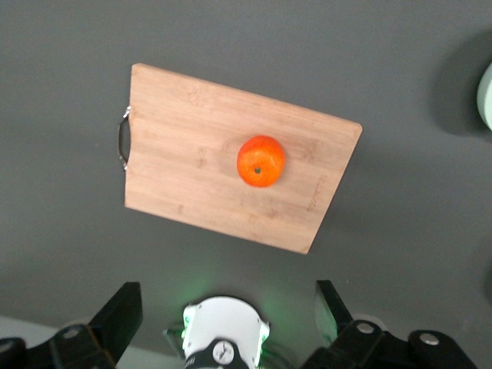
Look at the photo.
Operator: In the end effector's frame, what is the left/right and up/down move toward the orange?
(1) right 2.8 centimetres, then down 7.6 centimetres (2) left 2.8 centimetres, then down 7.6 centimetres (3) right 2.8 centimetres, then up 7.6 centimetres (4) left 2.8 centimetres, then up 7.6 centimetres
Robot: 3
Operator: How far is the orange beyond where the jaws currently end, along the gripper axis?
(1) 23.7 centimetres (2) 102.1 centimetres (3) 49.2 centimetres (4) 11.5 centimetres
Robot: 1
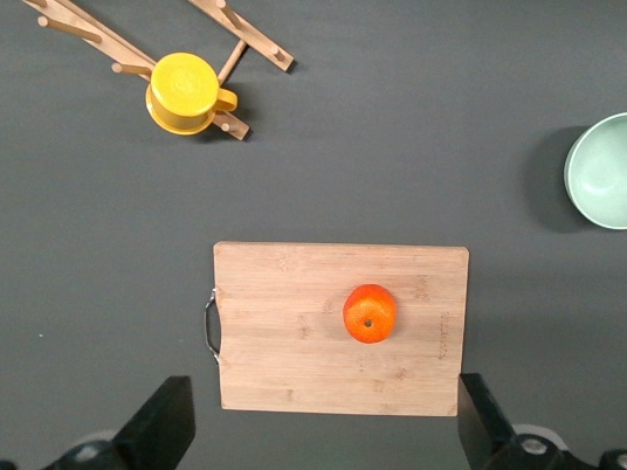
Operator: How far is the orange beyond where the jaws currently end, along the gripper axis?
(1) 17.3 centimetres (2) 37.5 centimetres (3) 81.2 centimetres (4) 175.8 centimetres
Robot: 2
